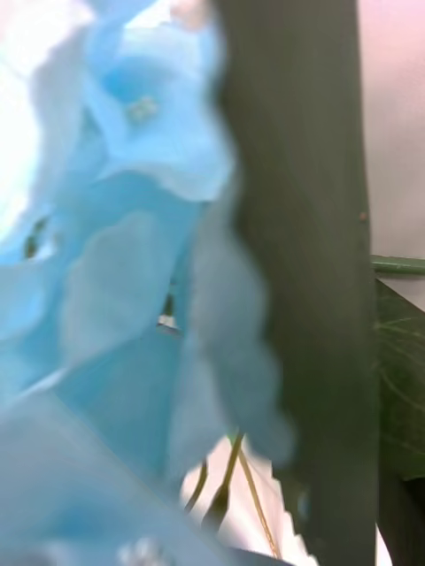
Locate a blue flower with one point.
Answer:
[124, 292]

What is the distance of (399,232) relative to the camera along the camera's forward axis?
115mm

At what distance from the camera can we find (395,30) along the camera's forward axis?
93 mm

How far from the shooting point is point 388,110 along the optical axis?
0.101m

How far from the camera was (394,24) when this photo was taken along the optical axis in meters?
0.093

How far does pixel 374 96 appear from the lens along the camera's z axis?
0.101 metres

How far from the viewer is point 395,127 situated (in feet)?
0.337

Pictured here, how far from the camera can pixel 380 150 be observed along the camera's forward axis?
106 millimetres

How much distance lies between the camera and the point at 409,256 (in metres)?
0.118
